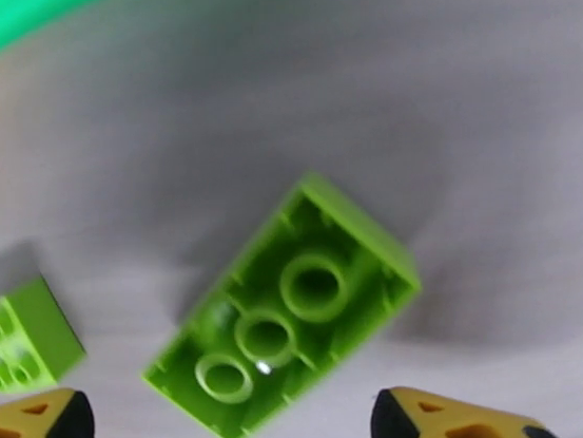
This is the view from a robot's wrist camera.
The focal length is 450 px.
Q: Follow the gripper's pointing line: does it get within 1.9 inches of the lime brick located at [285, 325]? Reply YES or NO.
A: YES
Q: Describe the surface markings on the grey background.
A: faint, blurry streaks
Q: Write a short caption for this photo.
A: Green toy bricks near a gripper
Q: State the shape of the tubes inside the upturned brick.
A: hollow cylinders
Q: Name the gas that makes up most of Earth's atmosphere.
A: nitrogen
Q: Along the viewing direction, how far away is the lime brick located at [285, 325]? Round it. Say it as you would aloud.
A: four inches
